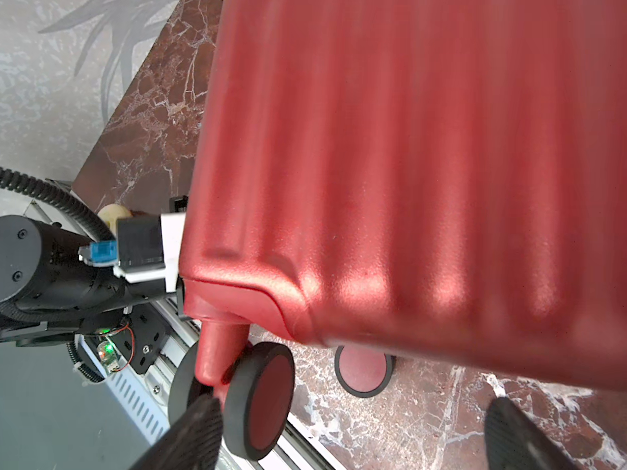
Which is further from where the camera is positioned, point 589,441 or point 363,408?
point 363,408

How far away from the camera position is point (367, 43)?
0.145 m

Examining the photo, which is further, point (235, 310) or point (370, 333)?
point (235, 310)

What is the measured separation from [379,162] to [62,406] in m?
0.624

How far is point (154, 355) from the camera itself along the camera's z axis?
48.9 centimetres

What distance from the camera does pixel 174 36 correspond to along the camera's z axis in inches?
23.98

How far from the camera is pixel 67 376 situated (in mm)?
563

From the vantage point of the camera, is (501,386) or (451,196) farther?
(501,386)

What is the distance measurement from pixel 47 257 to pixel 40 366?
44.1cm

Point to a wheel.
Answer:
[258,399]

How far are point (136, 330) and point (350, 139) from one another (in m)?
0.469

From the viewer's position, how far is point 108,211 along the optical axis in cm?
54.7

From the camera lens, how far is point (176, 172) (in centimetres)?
54.7

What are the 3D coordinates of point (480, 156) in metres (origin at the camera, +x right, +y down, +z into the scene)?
(0.063, -0.028, 0.122)

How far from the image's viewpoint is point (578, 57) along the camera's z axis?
11.1 centimetres

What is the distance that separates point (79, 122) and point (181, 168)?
28.6 cm

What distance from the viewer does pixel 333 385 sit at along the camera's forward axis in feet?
1.254

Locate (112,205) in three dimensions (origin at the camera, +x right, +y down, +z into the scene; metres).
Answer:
(-0.300, -0.044, 0.557)
